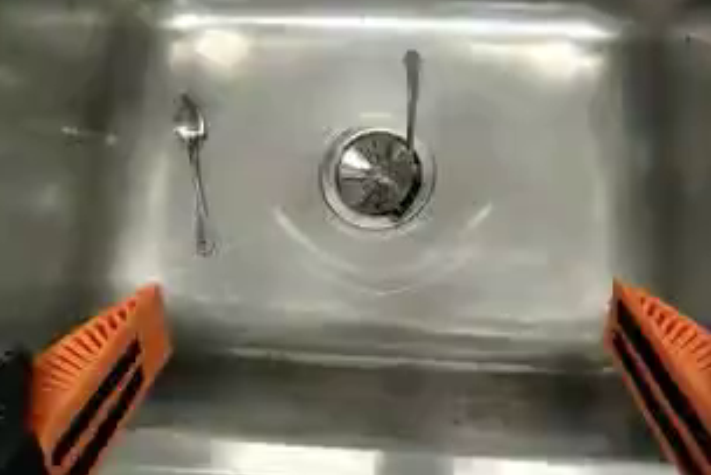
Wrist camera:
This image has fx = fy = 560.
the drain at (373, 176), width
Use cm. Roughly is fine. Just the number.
11
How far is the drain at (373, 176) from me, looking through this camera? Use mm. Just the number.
548
